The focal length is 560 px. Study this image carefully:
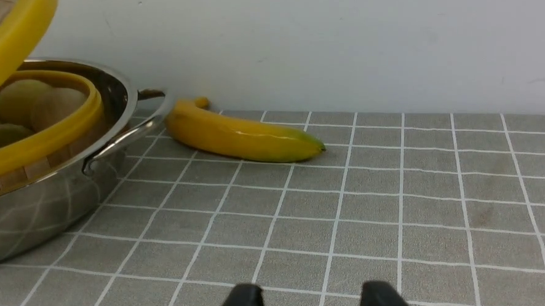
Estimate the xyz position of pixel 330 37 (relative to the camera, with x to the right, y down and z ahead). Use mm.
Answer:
(58, -115, 564)

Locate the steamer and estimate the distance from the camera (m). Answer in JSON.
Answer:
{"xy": [18, 153], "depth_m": 0.383}

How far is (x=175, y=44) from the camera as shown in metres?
0.60

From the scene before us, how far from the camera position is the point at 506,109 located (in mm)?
572

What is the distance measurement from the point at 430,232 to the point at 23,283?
0.29m

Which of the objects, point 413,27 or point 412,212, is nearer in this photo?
point 412,212

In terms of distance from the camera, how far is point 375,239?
0.40 meters

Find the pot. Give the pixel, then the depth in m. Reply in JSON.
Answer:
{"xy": [10, 223], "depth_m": 0.383}

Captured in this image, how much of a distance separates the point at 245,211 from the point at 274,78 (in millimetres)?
201

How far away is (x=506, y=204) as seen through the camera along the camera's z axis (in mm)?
431

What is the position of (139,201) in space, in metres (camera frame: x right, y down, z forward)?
(-0.111, 0.040, 0.467)

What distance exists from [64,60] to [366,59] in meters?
0.29

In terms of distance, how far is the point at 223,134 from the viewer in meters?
0.51

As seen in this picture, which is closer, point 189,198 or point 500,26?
point 189,198

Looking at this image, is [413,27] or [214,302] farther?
[413,27]

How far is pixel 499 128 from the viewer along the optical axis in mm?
541

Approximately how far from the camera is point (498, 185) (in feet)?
1.49

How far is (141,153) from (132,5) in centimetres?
15.9

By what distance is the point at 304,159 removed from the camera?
0.51m
